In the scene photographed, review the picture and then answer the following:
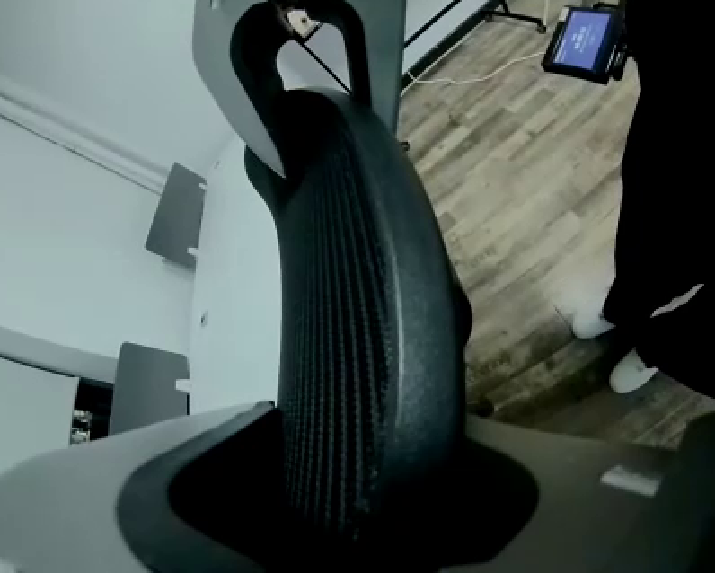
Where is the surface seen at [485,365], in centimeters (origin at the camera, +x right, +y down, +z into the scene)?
(52.5, 32.2, 105.6)

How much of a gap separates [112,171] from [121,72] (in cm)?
62.8

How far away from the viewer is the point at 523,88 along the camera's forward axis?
1.211 metres

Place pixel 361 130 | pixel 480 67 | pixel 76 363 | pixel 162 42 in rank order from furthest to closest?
pixel 480 67, pixel 162 42, pixel 76 363, pixel 361 130

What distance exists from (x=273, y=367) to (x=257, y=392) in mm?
83

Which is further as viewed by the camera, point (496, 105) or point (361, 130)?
point (496, 105)

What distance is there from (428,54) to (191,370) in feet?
7.797

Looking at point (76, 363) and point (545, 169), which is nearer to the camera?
point (76, 363)

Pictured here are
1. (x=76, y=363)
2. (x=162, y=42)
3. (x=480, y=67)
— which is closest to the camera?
(x=76, y=363)

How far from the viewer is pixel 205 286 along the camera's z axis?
0.996m

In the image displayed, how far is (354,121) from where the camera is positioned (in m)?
0.103

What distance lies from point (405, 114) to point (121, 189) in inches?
74.02

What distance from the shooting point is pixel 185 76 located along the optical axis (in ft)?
3.831

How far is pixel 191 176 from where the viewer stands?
1443 millimetres

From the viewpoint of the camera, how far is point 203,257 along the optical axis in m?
1.107

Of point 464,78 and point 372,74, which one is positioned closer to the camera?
point 372,74

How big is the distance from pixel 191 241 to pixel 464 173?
1452mm

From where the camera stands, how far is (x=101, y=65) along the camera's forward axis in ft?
2.836

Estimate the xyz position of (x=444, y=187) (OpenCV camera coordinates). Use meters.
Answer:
(0.478, -0.527, 1.399)

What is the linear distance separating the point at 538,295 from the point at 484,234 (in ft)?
1.203

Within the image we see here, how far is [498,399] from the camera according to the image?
0.985m

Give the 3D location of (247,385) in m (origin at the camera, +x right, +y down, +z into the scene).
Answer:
(-0.276, 0.256, 0.636)

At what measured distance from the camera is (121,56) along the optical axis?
0.896 metres
